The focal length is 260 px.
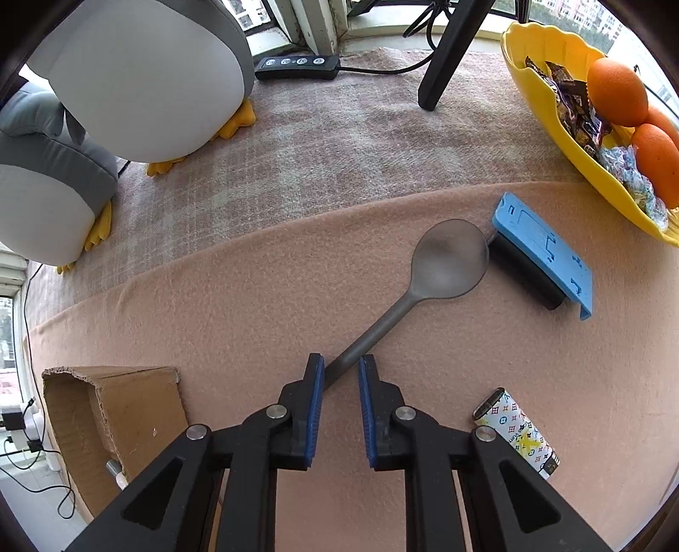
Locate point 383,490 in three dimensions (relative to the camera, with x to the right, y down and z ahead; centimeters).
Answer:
(2.5, 11.3, 12.0)

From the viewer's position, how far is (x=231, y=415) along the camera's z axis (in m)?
0.136

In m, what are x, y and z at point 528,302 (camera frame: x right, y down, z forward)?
(0.102, 0.004, 0.116)

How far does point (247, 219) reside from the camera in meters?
0.147

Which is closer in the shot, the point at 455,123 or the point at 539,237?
the point at 539,237

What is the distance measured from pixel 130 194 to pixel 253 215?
0.152 meters

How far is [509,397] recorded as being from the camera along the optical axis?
10.7 cm

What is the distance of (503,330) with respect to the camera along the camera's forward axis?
4.64 inches

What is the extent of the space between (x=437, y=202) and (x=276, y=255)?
91 mm

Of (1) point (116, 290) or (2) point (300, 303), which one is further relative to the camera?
(1) point (116, 290)

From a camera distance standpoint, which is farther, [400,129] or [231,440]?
[400,129]

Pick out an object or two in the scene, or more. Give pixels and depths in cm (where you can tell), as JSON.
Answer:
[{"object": "patterned small case", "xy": [515, 430], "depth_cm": 10.2}, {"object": "stand leg", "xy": [449, 55]}, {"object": "grey spoon", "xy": [449, 259], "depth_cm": 12.3}, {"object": "power strip", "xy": [296, 66]}]

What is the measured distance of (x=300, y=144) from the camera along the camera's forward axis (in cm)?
14.6

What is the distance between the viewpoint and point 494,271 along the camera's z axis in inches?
4.76

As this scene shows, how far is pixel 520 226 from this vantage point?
0.105m

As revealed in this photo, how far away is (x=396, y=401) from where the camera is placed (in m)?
0.085

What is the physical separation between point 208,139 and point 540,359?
257 mm
